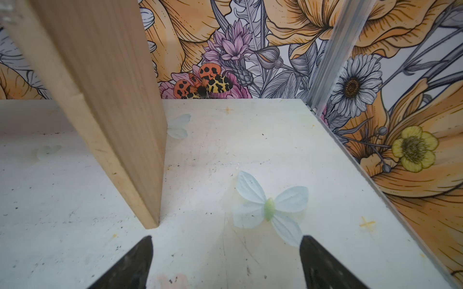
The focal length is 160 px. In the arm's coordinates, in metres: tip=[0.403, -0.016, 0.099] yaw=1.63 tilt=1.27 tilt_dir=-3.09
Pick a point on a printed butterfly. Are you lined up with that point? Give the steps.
Printed butterfly: at (209, 82)
Going straight down, the gripper lands at: (222, 281)
Gap right in the picture ~ -0.036 m
Gap up in the picture ~ 0.385 m
Picture right, in the arm's axes = (cos(yaw), sin(yaw)) = (cos(1.63), sin(1.63)) = (-0.059, 0.998)
Picture up, in the arm's axes = (-sin(yaw), cos(yaw)) = (-0.998, -0.059)
Move = gap right * picture right + gap up * picture up = -0.036 * (-0.059, 0.998) + 0.385 * (-0.998, -0.059) = (-0.382, -0.059) m
Target = tip + move = (0.403, -0.016) + (-0.382, -0.059) = (0.021, -0.075) m
Length of the move = sqrt((-0.382)**2 + (-0.059)**2) = 0.387 m
Lined up (within 0.02 m)? 0.387 >= 0.02, so no
